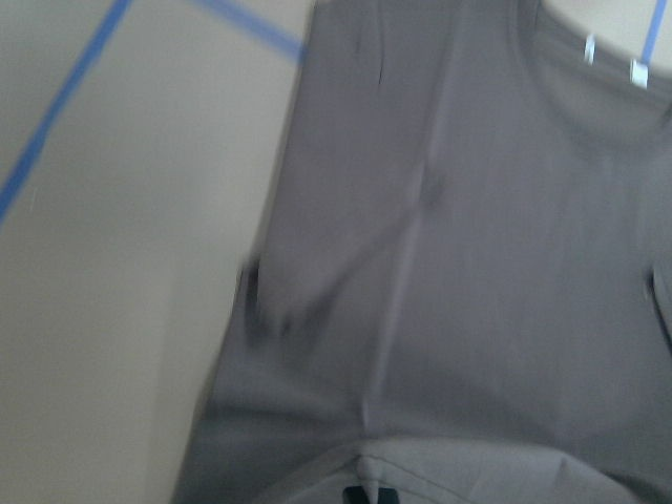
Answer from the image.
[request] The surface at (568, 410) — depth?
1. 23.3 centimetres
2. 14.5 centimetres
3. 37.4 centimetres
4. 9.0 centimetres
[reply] 3
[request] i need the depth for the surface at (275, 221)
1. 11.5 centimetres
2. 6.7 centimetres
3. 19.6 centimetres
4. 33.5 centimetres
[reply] 4
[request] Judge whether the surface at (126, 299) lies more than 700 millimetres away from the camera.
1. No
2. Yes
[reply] 1
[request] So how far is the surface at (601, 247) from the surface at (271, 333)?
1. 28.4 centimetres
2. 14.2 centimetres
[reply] 1
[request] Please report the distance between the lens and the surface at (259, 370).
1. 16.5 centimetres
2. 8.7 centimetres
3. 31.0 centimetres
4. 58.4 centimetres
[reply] 3
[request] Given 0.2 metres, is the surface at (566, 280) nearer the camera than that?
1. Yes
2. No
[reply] 2
